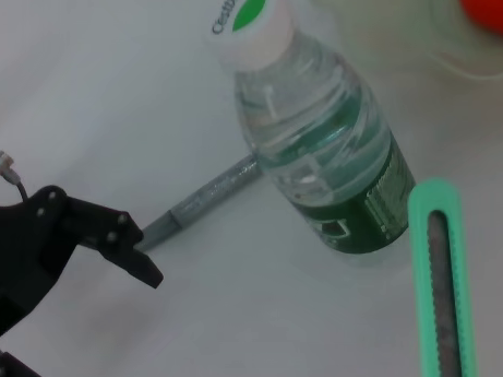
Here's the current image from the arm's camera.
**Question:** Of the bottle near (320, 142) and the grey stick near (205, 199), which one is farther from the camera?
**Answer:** the grey stick

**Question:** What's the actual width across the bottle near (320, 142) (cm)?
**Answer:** 5.6 cm

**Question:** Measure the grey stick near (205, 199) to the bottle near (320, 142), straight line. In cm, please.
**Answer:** 16.7 cm

